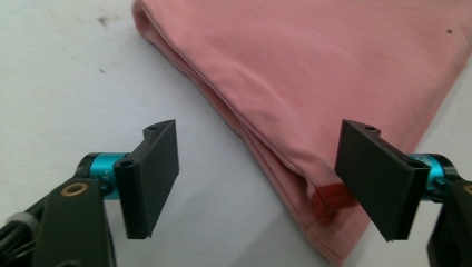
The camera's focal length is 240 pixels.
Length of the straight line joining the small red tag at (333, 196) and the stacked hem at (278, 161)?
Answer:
25 mm.
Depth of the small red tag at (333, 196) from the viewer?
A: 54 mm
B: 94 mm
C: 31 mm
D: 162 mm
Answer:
B
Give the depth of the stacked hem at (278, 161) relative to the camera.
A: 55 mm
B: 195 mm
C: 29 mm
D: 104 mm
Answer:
D
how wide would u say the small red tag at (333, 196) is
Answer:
16 mm.
